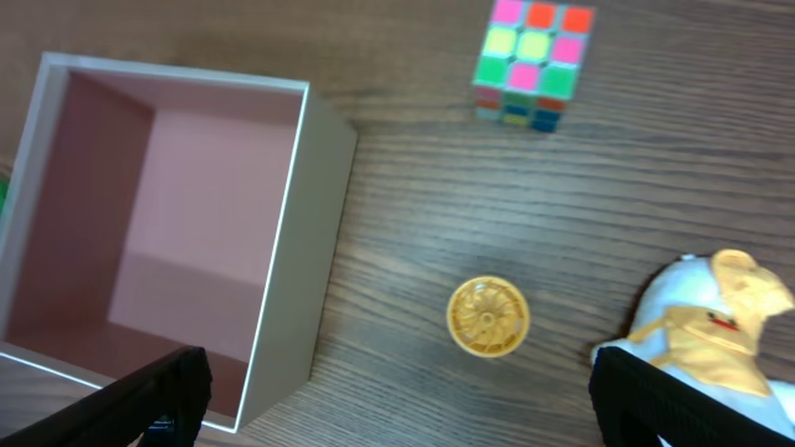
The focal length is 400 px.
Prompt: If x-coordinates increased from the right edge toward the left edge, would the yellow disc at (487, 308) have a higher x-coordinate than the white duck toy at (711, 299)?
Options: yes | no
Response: yes

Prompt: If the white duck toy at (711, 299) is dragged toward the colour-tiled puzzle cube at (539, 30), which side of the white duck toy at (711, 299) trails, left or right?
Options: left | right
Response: right

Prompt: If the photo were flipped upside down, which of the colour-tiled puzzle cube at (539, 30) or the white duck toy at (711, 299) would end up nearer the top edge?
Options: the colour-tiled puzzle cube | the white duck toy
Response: the white duck toy

